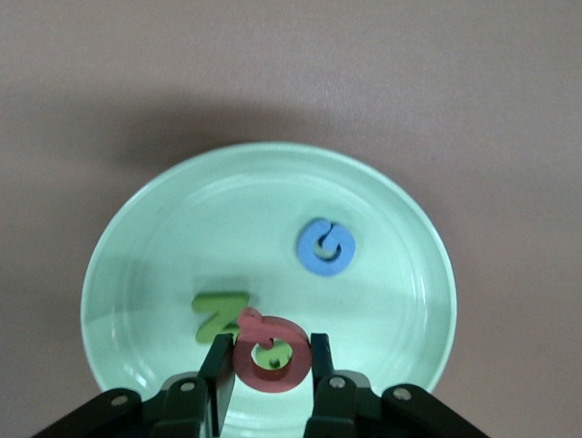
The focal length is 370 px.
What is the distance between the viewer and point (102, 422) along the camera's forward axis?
0.099 m

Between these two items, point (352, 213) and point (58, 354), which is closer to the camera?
point (352, 213)

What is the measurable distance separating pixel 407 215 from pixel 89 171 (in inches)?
6.59

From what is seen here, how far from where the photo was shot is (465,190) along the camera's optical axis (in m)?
0.205

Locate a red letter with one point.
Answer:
(271,353)

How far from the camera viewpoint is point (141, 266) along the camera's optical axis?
202 mm

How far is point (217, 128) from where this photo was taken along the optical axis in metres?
0.192

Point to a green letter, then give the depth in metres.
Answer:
(219, 316), 0.210 metres

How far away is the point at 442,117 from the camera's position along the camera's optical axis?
7.67 inches

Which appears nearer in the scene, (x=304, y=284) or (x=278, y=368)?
(x=278, y=368)

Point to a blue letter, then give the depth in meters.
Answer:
(324, 247), 0.201 meters

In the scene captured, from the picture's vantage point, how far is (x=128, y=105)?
18.7 centimetres

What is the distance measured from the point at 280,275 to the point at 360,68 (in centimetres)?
11.8

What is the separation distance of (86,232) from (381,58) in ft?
0.596

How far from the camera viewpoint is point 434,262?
0.194 m

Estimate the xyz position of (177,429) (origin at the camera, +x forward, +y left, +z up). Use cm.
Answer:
(9.0, 2.7, -5.1)

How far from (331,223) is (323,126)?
5.2 cm

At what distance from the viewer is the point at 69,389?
0.228 metres

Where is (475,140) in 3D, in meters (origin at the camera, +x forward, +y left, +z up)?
(0.198, -0.100, 0.042)

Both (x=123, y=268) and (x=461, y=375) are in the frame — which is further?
(x=461, y=375)
